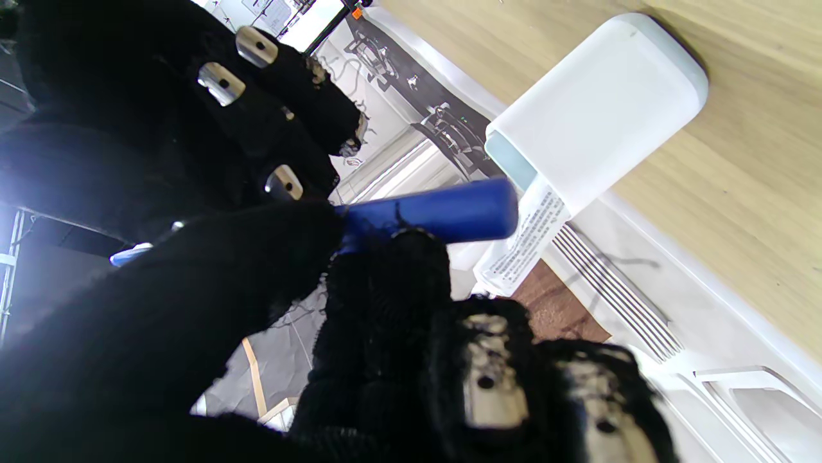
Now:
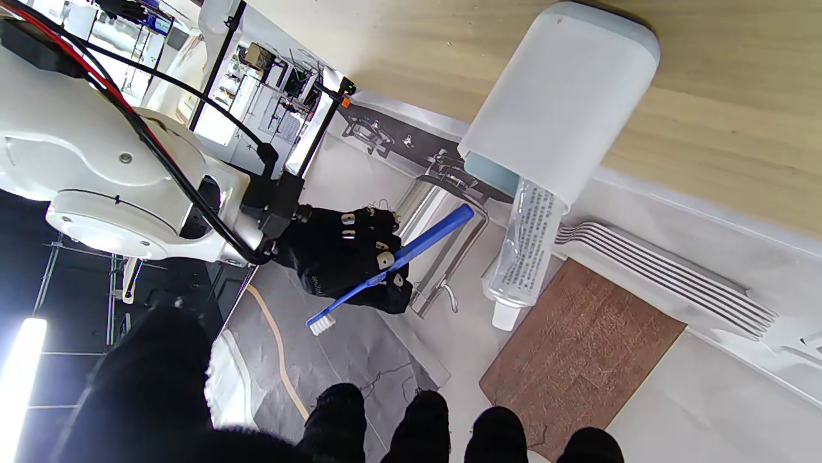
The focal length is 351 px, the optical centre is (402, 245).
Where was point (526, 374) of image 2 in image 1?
hidden
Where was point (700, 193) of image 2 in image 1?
[665, 229]
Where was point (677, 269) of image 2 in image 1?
[620, 286]
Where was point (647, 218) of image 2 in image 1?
[612, 236]
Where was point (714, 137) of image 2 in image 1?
[705, 190]
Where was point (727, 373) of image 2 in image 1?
hidden
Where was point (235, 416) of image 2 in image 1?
hidden
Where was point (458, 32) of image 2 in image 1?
out of view
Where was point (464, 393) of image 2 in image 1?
hidden
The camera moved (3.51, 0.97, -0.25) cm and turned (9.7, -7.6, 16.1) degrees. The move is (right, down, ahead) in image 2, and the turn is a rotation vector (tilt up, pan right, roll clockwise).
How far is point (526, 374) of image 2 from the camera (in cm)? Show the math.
In image 1: hidden, so can't triangulate
Estimated depth ≈ 53.7 cm
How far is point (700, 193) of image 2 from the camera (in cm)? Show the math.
In image 1: (665, 229)
Lens distortion: small
With the camera's turn undone = (665, 229) rotated by (-9.7, 7.6, -16.1) degrees = (733, 202)
Disparity in x = 733 - 700 = 33 px
Pixels from centre = 733 - 402 = 331 px
Depth = (focal length · move right - pixels from centre · move ahead) / disparity = (351 · 3.51 - 331 · (-0.25)) / 33 = (1232.01 - (-82.75)) / 33 = 1314.76 / 33 = 39.8 cm
